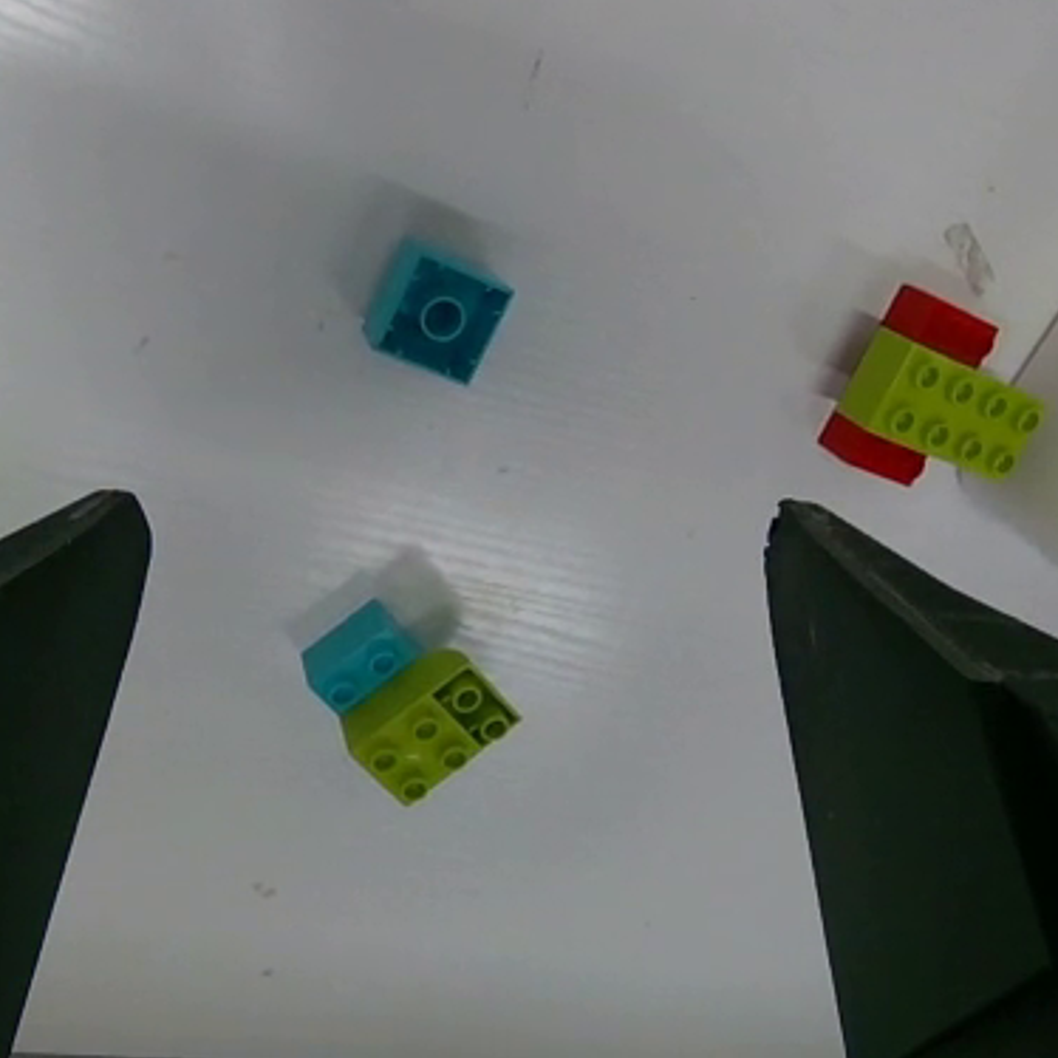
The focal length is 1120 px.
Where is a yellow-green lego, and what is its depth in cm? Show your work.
Location: (437, 714)
Opposite edges: (369, 768), (483, 680)
Apparent span = √((483 − 369)² + (768 − 680)²) = 144 px
True span ≈ 4.5 cm
Distance = focal length × true span ÷ apparent span = 1120 × 4.5 ÷ 144 = 35.0 cm
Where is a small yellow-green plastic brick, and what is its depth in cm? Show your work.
Location: (920, 400)
Opposite edges: (922, 451), (960, 366)
Apparent span = √((960 − 922)² + (451 − 366)²) = 93 px
True span ≈ 3.0 cm
Distance = focal length × true span ÷ apparent span = 1120 × 3.0 ÷ 93 = 36.1 cm
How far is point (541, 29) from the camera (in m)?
0.318
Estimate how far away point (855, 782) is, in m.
0.109
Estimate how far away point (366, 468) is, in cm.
35.1
